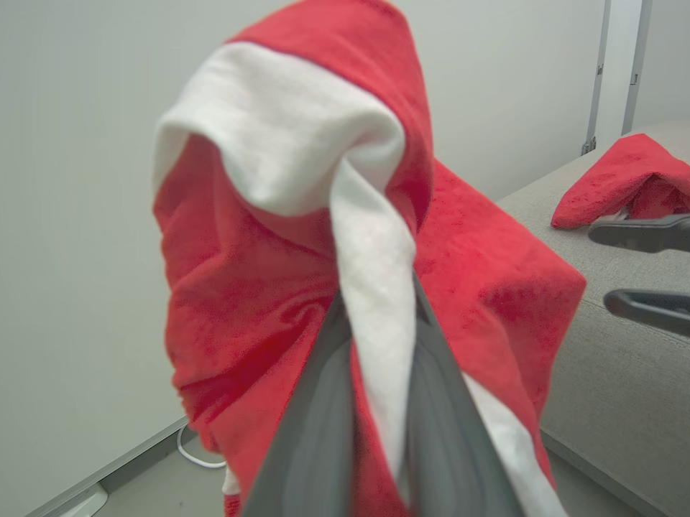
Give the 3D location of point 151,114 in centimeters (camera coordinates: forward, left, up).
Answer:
(51.7, 27.2, 20.4)

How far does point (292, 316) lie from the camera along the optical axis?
0.331 ft

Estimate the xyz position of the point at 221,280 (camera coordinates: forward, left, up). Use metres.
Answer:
(0.101, 0.033, -0.006)

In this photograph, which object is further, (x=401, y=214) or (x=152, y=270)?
(x=152, y=270)

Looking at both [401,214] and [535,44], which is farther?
[535,44]

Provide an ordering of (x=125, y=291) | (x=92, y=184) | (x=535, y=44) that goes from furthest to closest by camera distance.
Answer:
(x=535, y=44) → (x=125, y=291) → (x=92, y=184)

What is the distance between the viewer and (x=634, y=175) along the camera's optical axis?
37.2 centimetres

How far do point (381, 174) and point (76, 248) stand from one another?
58.7 cm

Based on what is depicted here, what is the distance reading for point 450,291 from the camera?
99mm

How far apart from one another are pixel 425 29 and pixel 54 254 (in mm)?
777

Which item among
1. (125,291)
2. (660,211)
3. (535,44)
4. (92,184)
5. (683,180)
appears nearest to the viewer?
(683,180)

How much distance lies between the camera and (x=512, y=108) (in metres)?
0.973

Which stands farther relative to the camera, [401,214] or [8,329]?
[8,329]

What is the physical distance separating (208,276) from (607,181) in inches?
19.25

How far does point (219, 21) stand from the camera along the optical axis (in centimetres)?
52.1

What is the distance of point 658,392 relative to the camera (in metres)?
0.310

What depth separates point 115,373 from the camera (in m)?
0.608

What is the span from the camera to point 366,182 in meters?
0.075

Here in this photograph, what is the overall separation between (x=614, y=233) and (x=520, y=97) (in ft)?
3.411

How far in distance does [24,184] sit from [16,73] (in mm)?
132

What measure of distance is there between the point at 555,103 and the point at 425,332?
1.356m

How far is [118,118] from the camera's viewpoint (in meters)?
0.499

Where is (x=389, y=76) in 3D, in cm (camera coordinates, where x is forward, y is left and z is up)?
(7.6, -1.0, 4.1)
